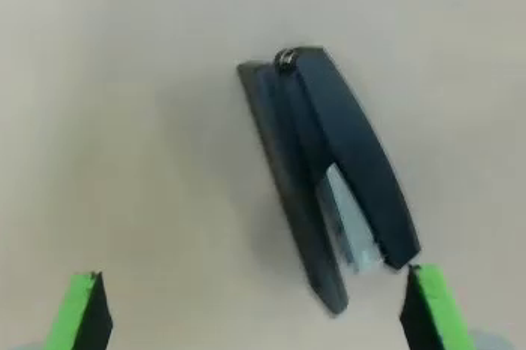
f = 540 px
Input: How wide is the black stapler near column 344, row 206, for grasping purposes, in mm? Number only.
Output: 50
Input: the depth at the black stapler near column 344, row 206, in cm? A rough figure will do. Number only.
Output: 24
